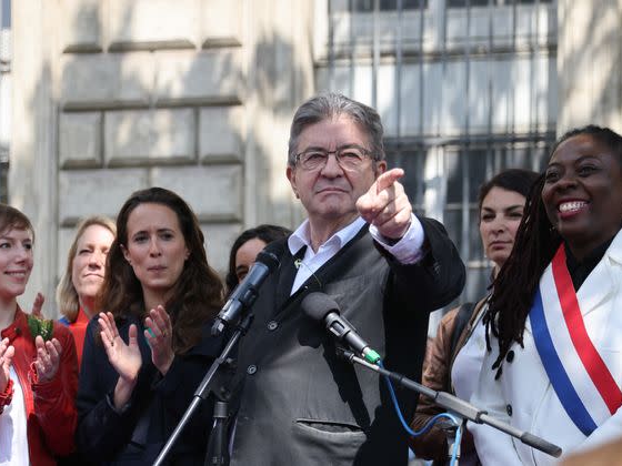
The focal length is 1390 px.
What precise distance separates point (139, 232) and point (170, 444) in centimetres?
190

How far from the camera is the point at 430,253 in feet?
12.0

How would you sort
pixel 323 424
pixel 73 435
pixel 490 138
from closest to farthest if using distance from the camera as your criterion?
1. pixel 323 424
2. pixel 73 435
3. pixel 490 138

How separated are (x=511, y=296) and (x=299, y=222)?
19.2 ft

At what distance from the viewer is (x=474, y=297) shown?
31.9 feet

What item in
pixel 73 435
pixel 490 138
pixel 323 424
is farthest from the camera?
pixel 490 138

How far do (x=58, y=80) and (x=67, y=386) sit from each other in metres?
5.29

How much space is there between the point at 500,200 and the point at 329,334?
5.96 ft

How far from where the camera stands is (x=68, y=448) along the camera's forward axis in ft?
17.5

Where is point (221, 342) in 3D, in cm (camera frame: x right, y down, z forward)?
(-31, 38, 484)

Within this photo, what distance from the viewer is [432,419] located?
3752mm

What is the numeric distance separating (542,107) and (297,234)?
593cm

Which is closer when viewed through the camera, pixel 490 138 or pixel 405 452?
pixel 405 452

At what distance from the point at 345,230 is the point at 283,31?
6.15 m

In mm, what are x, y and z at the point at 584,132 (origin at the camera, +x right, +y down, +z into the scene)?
(801, -294, 4071)

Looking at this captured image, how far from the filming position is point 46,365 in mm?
5116

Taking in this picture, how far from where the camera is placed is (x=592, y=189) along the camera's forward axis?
13.0ft

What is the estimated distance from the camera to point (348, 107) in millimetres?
4196

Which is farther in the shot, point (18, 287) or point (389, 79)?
point (389, 79)

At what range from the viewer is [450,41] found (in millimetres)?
10092

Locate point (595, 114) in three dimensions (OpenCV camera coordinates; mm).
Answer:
(1947, -808, 9511)

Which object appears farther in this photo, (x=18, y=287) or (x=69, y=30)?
(x=69, y=30)

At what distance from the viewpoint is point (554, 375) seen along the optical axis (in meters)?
3.81
